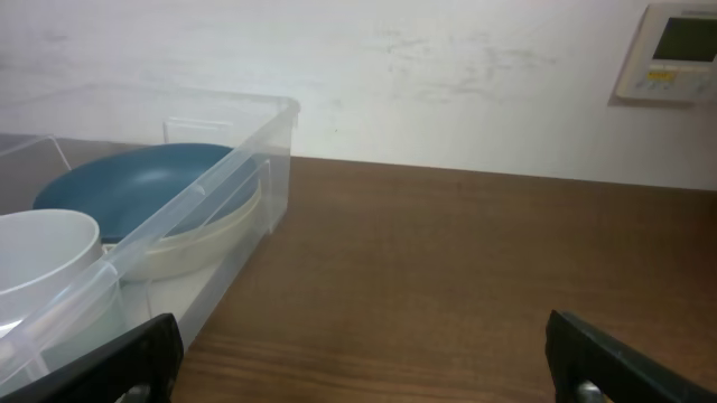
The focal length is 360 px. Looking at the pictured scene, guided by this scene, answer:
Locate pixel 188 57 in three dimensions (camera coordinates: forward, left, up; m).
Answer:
(0.569, 0.262, 0.225)

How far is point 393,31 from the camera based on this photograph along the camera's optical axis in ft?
1.722

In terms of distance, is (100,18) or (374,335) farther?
(100,18)

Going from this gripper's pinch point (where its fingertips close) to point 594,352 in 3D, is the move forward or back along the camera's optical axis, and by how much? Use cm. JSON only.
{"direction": "back", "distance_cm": 2.2}

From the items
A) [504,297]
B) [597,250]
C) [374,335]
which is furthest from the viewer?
[597,250]

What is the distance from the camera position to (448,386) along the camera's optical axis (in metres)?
0.268

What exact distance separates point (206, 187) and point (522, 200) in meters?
0.452

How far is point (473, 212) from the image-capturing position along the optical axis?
1.626 ft

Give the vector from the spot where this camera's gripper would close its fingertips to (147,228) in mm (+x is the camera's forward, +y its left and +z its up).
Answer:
(97, 110, 20)

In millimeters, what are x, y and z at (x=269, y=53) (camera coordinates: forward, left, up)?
(556, 132, 225)

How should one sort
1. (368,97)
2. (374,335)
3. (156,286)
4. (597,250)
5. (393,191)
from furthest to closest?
1. (368,97)
2. (393,191)
3. (597,250)
4. (374,335)
5. (156,286)

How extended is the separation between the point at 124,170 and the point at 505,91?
1.728ft

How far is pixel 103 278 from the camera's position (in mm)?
162

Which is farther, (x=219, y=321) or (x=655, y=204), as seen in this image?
(x=655, y=204)

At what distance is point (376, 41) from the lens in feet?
1.749

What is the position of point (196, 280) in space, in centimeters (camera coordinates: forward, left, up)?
(30.6, 13.4, -6.8)

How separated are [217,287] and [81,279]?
180 mm

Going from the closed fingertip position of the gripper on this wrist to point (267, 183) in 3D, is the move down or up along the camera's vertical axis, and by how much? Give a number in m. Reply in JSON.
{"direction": "up", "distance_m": 0.053}

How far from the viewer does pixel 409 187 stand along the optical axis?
551mm

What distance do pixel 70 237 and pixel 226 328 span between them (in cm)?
13.3

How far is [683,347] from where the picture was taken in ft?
1.016

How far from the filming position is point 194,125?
1.523 feet

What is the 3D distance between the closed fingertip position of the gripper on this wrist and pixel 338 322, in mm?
233

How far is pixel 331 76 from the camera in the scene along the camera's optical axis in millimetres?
564

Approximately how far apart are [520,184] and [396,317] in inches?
14.54

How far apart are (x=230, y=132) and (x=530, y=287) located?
0.392 metres

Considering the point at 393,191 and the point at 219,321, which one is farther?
the point at 393,191
